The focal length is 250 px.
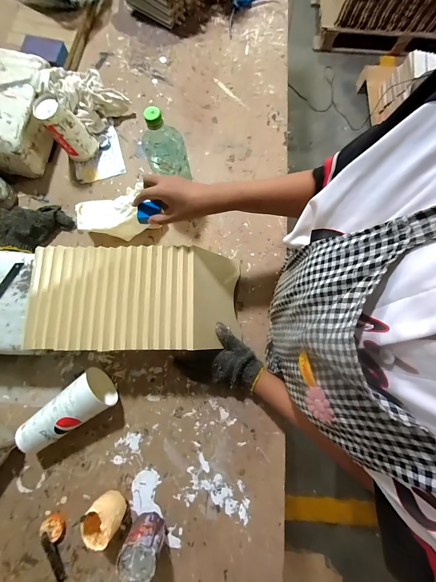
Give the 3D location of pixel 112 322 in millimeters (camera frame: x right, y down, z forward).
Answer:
(-191, 58, 451)

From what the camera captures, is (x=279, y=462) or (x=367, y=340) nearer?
(x=367, y=340)

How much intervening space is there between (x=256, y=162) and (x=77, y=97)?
18.41 inches

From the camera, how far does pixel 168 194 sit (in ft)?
1.323

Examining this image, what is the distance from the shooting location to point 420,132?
19.1cm

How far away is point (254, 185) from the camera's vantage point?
39.6 centimetres

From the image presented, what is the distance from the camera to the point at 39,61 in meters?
0.599

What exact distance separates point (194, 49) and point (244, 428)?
1017mm

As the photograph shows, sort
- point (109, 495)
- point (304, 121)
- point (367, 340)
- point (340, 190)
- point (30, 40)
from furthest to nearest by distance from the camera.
point (304, 121)
point (30, 40)
point (109, 495)
point (340, 190)
point (367, 340)

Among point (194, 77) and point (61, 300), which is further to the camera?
point (194, 77)

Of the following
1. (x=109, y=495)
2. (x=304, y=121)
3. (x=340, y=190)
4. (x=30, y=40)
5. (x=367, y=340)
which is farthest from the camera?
(x=304, y=121)

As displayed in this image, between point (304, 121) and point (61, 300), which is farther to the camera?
point (304, 121)

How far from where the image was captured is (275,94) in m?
0.673

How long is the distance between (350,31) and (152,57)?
74.47 inches

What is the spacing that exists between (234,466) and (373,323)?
1.448 feet

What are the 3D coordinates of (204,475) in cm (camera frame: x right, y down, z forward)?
(-2.8, 36.6, 49.2)

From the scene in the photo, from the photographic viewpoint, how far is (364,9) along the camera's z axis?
1.629m

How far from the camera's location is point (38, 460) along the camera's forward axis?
491mm

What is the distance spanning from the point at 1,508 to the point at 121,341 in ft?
1.324

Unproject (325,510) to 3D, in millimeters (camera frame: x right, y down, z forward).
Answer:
(495, 1012, 1148)

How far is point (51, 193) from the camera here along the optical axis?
62.8cm

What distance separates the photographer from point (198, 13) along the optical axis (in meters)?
0.766

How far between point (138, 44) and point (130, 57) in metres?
0.054
